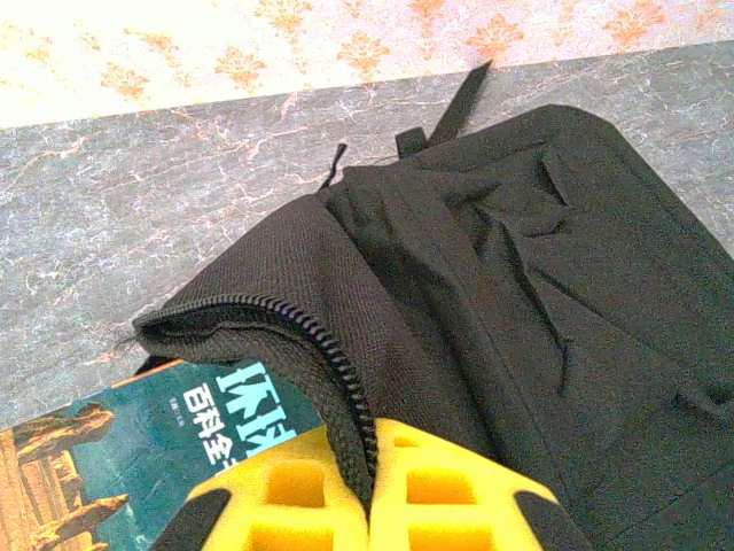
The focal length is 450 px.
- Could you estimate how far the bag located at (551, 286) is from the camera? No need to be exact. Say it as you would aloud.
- thirty-five centimetres
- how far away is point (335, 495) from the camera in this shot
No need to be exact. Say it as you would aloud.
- six centimetres
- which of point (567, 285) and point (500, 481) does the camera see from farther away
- point (567, 285)
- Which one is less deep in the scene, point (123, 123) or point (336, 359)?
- point (336, 359)
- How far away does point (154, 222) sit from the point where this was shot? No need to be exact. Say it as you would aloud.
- forty-nine centimetres
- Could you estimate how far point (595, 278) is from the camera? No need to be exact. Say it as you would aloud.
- thirty-six centimetres
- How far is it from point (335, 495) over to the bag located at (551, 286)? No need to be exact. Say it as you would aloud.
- thirty-three centimetres
